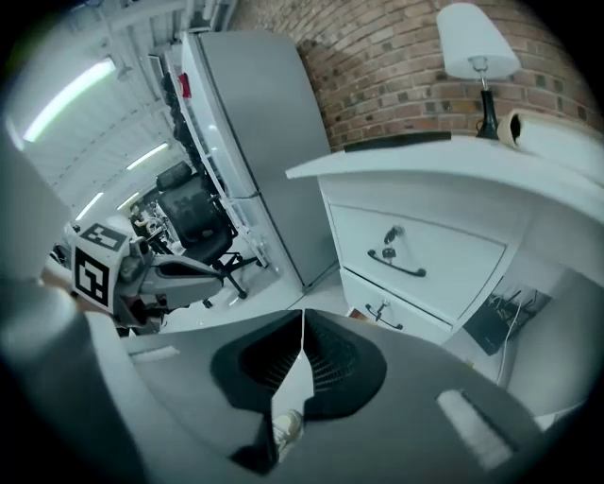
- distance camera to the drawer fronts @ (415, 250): 18 cm
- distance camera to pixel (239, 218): 109 cm
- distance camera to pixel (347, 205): 25 cm
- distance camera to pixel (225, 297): 114 cm
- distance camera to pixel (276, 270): 112 cm
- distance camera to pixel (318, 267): 93 cm
